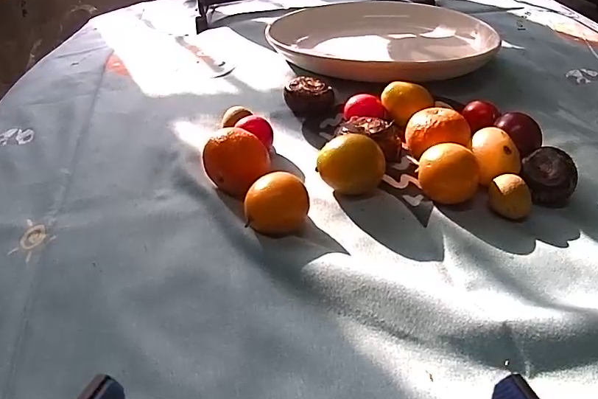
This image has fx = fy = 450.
- How wide is the yellow-green citrus, for grasping purposes?
- The real width of the yellow-green citrus is roughly 1.6in.
- Work out whether the yellow-green citrus or the white plate is the more distant one.
- Of the yellow-green citrus and the white plate, the one sitting further away is the white plate.
- Between the white plate at (382, 40) and the yellow-green citrus at (351, 162), how far is it?
- The white plate lies at a distance from the yellow-green citrus of about 11.8in.
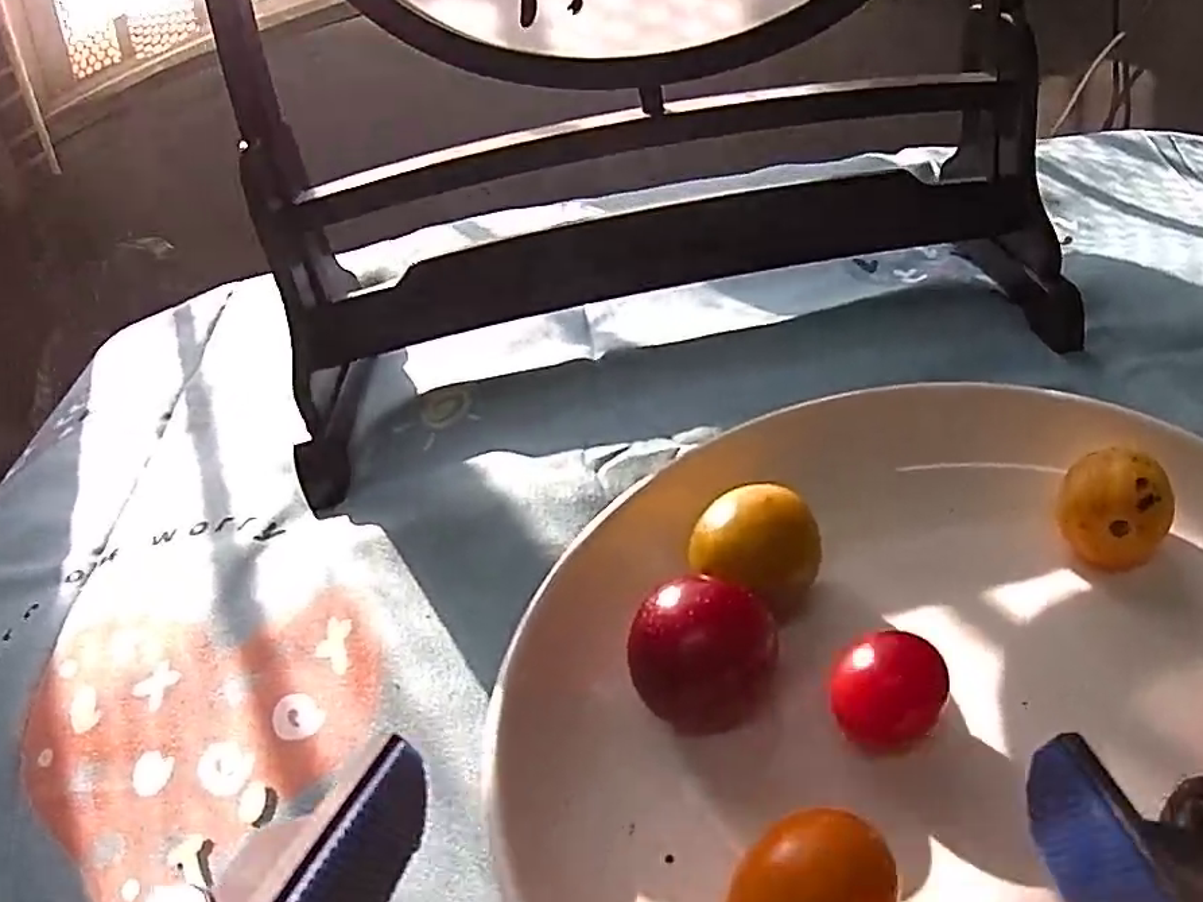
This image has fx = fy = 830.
- How wide is the dark red fruit, for grasping purposes?
- The real width of the dark red fruit is roughly 1.6in.
- Work out whether the small red tomato or the dark wooden screen stand is the more distant one.
- Of the small red tomato and the dark wooden screen stand, the one sitting further away is the dark wooden screen stand.
- Between the dark wooden screen stand at (671, 224) and the dark red fruit at (701, 651), how far is it?
- The dark wooden screen stand lies at a distance from the dark red fruit of about 9.1in.
